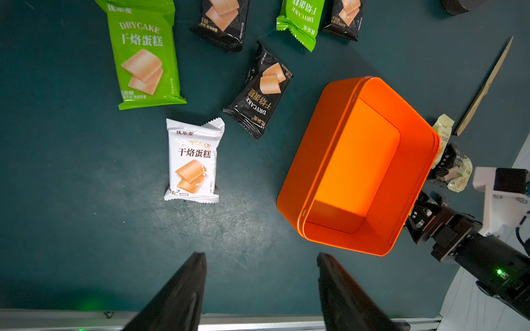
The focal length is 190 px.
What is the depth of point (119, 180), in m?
0.18
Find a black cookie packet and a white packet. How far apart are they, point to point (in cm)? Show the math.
Black cookie packet: pixel (343, 22), depth ~ 21.0 cm
White packet: pixel (194, 140), depth ~ 17.7 cm
Difference in the image plane ~ 20.3 cm
Depth difference = 21.0 - 17.7 = 3.3 cm
Total distance = sqrt(difference in the image plane**2 + depth difference**2) = sqrt(20.3**2 + 3.3**2) = 20.6 cm
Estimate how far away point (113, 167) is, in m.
0.17
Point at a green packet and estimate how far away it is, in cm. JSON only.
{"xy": [301, 13], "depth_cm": 19.0}
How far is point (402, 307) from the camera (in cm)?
46.6
